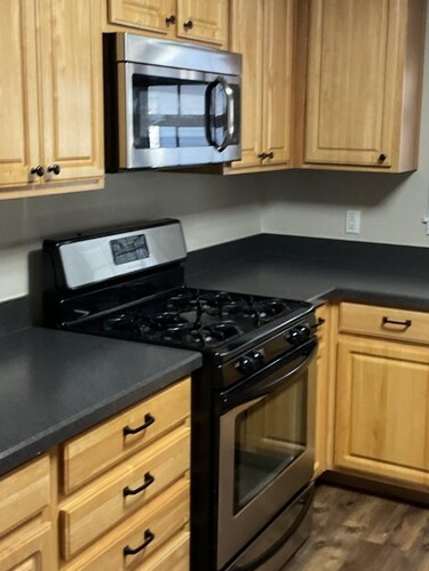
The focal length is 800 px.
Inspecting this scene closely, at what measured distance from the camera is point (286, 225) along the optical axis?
3909 millimetres

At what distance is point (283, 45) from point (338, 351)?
1.28m

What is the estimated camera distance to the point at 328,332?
10.5 ft

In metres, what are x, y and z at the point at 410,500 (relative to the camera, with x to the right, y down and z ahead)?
(0.80, 0.88, 3.29)

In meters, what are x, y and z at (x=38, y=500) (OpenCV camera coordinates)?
(-0.38, 0.46, 1.75)

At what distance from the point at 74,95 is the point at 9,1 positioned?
0.31 metres

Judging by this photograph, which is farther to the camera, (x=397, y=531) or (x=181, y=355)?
(x=397, y=531)

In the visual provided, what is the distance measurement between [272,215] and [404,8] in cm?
121

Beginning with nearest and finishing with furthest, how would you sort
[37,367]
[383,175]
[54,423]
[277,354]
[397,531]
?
[54,423], [37,367], [277,354], [397,531], [383,175]

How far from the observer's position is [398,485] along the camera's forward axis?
3264 mm

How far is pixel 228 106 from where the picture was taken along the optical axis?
8.90ft

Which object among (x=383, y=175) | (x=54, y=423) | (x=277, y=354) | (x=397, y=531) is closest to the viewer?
(x=54, y=423)

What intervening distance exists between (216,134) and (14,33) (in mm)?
921

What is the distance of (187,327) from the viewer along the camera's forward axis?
8.25 feet

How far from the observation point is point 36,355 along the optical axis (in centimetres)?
221

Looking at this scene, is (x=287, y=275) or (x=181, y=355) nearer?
(x=181, y=355)

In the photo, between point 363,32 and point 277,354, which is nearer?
point 277,354

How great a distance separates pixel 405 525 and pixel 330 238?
4.45 ft

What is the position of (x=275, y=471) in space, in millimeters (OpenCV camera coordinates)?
(200, 610, 2656)

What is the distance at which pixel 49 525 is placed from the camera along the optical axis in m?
1.80

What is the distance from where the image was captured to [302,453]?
2.87 m

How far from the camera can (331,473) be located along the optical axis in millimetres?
3435

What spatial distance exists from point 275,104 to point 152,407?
63.9 inches
